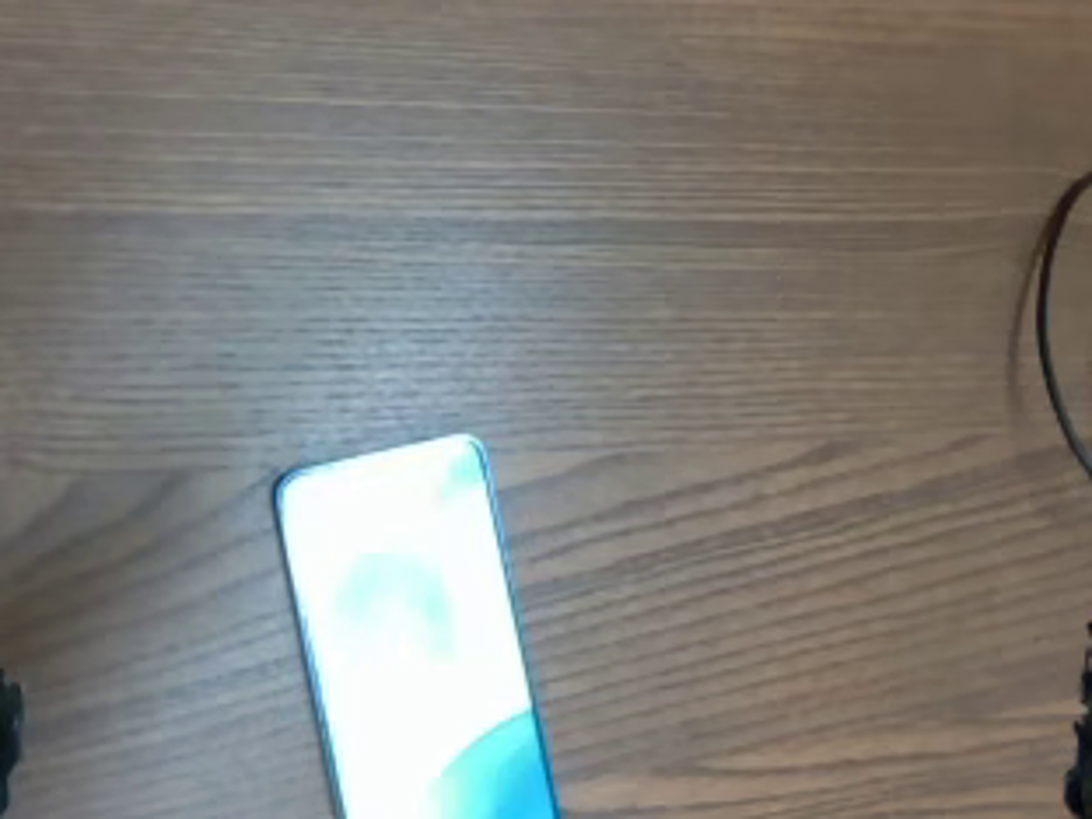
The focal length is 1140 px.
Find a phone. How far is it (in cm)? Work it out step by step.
Location: (393, 547)
Edges: (318, 701), (523, 659)
Size in the image = sqrt((523 - 318)**2 + (701 - 659)**2) = 209 px
Real size ~ 7.3 cm
Distance from the camera = focal length * real size / size in the image = 1140 * 7.3 / 209 = 39.8 cm
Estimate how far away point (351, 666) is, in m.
0.389
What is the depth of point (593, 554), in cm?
43.6
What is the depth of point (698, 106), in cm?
48.4
